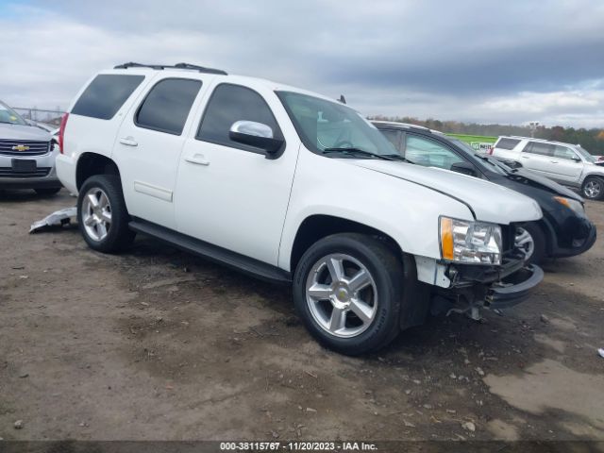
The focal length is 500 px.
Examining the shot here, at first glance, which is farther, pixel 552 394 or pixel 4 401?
pixel 552 394

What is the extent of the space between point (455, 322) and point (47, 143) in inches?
290

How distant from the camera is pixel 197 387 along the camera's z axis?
300cm

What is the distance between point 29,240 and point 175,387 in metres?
3.90

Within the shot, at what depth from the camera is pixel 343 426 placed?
2732mm

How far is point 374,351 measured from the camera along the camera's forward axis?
11.4 feet

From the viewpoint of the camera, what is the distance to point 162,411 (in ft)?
8.90

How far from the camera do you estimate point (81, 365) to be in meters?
3.12

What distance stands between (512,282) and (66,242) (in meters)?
4.84

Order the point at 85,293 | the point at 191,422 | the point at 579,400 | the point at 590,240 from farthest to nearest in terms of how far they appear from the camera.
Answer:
the point at 590,240, the point at 85,293, the point at 579,400, the point at 191,422

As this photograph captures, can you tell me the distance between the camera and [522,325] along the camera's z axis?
4586 millimetres

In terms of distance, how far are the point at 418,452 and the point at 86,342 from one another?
2283mm

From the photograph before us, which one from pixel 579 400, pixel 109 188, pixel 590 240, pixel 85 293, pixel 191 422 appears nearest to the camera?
pixel 191 422

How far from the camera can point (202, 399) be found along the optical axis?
9.41 ft

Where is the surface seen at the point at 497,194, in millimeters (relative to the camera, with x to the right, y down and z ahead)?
(1423, -230, 3633)

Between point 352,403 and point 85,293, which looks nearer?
point 352,403

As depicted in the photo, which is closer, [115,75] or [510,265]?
[510,265]

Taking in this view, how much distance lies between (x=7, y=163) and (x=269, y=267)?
6.02 m

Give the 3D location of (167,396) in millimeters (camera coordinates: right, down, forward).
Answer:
(-771, 977, 2867)

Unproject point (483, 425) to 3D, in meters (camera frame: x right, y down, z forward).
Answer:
(1.05, 1.14, 2.88)

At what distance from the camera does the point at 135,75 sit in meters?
5.28

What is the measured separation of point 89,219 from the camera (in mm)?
5512

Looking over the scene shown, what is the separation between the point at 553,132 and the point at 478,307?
3848cm
